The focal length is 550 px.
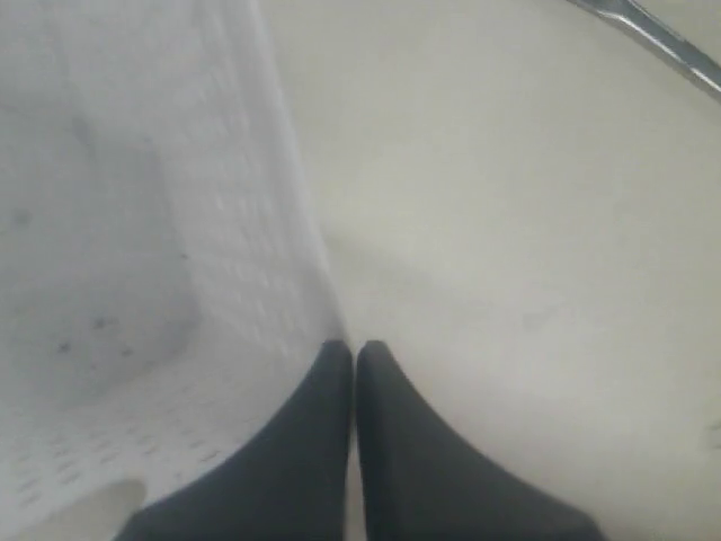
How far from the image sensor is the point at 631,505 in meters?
0.26

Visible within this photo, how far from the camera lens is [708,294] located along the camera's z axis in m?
0.26

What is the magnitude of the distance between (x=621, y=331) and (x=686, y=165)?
0.253 feet

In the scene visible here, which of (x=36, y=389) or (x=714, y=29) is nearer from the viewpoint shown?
(x=36, y=389)

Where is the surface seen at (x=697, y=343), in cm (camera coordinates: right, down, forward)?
(15.7, 4.5, 25.9)

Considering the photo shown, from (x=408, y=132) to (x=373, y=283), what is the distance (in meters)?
0.06

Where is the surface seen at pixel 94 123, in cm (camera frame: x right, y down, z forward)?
(-8.6, -4.0, 18.3)

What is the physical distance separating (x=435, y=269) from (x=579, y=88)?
9.3cm

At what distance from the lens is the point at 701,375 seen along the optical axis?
0.26m

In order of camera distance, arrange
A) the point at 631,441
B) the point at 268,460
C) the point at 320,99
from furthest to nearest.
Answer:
1. the point at 631,441
2. the point at 320,99
3. the point at 268,460

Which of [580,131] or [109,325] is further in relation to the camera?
[580,131]

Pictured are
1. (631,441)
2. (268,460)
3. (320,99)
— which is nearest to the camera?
(268,460)

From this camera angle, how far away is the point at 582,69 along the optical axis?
0.22 m

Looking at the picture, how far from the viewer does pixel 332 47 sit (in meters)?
0.21

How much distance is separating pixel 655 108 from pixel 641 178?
0.03m

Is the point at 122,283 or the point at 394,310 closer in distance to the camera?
the point at 122,283

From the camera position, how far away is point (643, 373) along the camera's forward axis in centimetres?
25.3

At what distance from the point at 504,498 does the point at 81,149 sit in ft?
0.56

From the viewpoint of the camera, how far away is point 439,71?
215 mm

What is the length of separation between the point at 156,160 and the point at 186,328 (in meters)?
0.06

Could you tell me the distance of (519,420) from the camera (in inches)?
9.49

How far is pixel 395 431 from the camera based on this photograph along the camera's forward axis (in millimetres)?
80

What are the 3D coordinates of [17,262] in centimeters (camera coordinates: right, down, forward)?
(-10.4, 0.5, 17.1)
